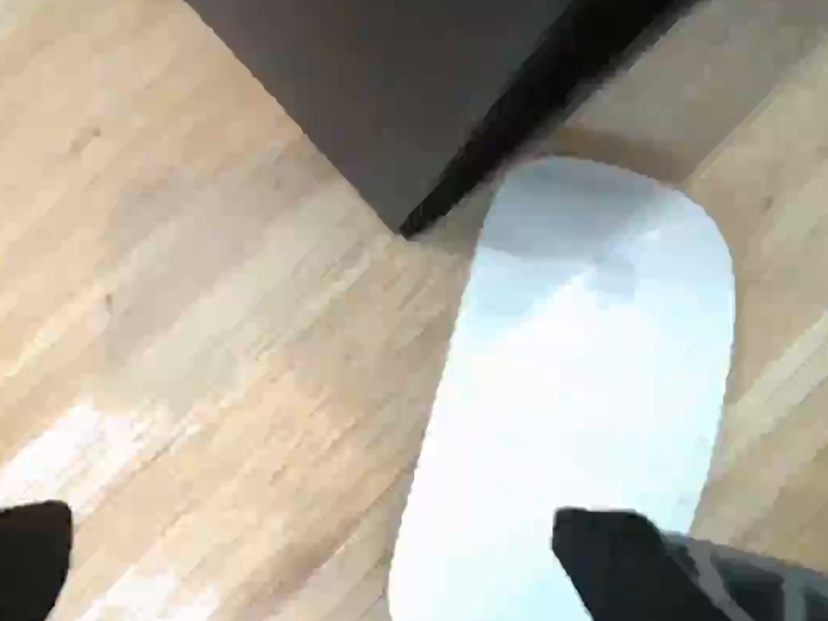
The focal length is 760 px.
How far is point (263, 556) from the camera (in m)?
0.164
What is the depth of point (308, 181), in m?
0.168
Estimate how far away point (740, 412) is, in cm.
16.6
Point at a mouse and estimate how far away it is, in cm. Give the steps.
Location: (567, 419)
Endpoints: (435, 392), (710, 466)
Span in pixels = sqrt((710 - 435)**2 + (466 - 392)**2) = 285 px
Real span ~ 5.8 cm
Distance = focal length * real span / span in pixels = 760 * 5.8 / 285 = 15.5 cm
